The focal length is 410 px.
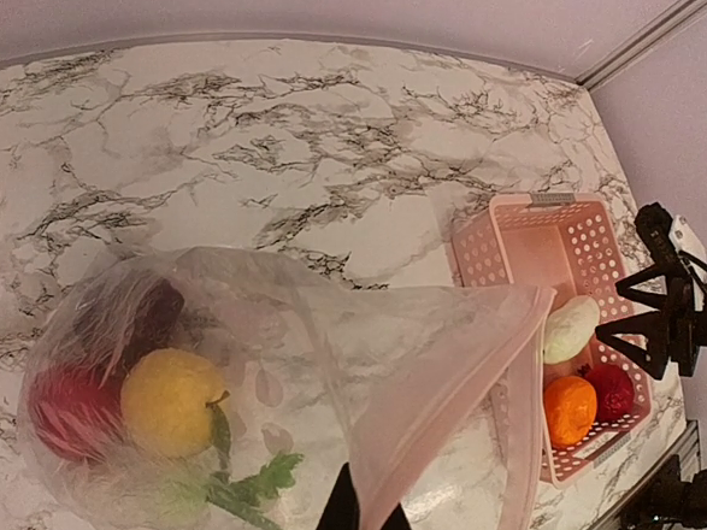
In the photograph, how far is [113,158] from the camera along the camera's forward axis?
33.0cm

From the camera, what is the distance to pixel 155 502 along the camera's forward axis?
0.807 feet

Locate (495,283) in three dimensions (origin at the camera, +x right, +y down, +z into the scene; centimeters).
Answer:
(13.7, 1.8, 37.6)

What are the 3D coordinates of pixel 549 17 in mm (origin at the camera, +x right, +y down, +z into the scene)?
(304, -386, 502)

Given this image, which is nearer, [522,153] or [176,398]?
[176,398]

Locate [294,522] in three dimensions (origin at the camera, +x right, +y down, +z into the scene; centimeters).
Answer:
(-4.9, 21.1, 28.6)

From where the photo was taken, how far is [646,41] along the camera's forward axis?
0.539m

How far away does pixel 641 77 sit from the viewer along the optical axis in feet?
1.914

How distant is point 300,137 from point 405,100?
0.505 feet

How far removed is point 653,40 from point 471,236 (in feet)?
1.958

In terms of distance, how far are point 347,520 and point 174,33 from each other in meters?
0.502

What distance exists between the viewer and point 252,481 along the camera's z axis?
27.7 centimetres

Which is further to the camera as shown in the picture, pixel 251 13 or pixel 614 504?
pixel 614 504

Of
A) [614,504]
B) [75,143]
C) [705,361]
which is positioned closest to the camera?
[75,143]

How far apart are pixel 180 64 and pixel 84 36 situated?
0.130m

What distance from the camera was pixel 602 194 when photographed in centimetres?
58.7

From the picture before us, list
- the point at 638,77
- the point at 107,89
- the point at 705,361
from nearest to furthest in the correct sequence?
the point at 107,89 → the point at 705,361 → the point at 638,77

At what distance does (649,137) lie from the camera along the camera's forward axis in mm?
598

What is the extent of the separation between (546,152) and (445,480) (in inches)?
18.63

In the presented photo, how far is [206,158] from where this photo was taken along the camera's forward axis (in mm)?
363

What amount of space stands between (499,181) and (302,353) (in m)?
0.335

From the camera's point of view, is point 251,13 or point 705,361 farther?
point 705,361

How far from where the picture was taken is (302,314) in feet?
1.116
